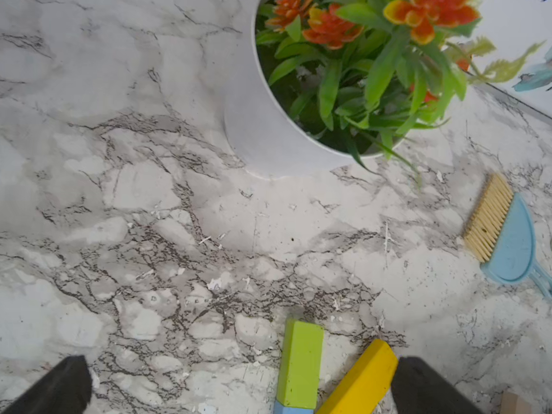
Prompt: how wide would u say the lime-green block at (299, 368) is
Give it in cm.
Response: ~3.3 cm

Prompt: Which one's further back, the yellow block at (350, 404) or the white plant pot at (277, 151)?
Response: the yellow block

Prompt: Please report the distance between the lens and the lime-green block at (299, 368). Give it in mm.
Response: ~263 mm

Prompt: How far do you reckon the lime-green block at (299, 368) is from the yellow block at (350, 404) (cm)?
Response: ~5.6 cm

